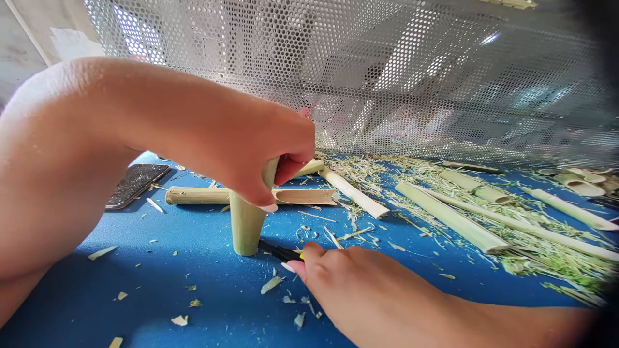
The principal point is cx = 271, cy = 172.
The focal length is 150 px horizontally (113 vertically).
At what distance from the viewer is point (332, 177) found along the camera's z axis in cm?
35.6

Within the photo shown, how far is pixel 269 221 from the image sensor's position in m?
0.237

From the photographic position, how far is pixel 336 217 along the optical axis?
0.260 meters

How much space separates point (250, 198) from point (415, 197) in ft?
1.338

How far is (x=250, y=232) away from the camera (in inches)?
5.80

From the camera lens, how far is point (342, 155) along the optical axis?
585mm

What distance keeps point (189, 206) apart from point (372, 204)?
309mm

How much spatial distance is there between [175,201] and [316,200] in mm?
236

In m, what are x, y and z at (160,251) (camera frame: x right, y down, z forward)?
(-0.129, 0.121, 0.178)

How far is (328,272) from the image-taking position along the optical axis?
11.1cm

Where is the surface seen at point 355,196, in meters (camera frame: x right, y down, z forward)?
(0.162, 0.060, 0.297)

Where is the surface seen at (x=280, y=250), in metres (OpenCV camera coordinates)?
(0.009, 0.108, 0.162)

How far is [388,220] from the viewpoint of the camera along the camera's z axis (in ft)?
0.892

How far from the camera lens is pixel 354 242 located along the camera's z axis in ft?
0.711

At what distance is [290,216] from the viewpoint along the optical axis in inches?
9.92

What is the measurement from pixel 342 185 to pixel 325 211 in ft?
0.320
